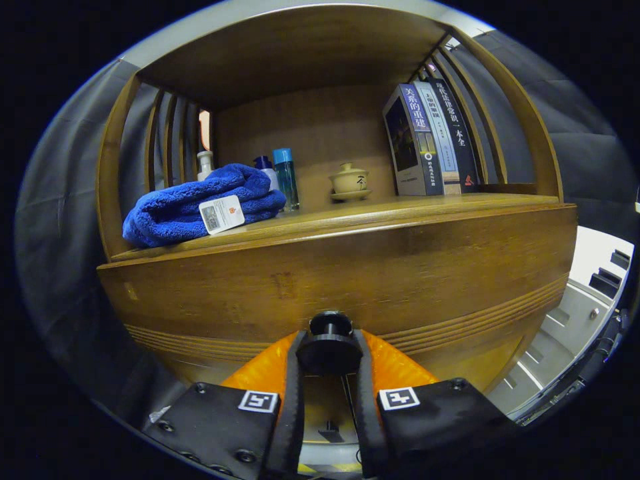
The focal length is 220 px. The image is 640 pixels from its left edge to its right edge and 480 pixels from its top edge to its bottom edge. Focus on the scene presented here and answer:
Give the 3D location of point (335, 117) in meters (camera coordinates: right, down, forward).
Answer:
(0.035, -0.356, 0.467)

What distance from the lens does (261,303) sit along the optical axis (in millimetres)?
145

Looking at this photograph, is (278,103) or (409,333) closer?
(409,333)

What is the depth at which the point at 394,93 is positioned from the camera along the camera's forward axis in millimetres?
309

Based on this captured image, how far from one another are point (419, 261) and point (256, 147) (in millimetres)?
520

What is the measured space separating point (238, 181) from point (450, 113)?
14.64 inches

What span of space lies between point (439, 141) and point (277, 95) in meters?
0.442

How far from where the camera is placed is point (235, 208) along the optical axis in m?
0.219

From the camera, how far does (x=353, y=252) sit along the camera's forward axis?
5.20 inches

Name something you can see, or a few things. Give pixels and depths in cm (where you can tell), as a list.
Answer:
- blue towel (193,201): 18.0 cm
- little cup (350,181): 41.0 cm
- drawer (337,280): 13.6 cm
- countertop (364,212)

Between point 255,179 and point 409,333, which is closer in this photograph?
point 409,333

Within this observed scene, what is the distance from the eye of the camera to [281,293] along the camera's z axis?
0.465 feet

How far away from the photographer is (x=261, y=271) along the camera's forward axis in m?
0.140

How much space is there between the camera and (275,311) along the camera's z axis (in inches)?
5.72

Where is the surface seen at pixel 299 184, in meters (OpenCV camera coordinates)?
(-0.050, -0.156, 0.516)

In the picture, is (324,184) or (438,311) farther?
(324,184)

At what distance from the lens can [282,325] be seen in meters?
0.147

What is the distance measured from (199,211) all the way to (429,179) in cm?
32.9
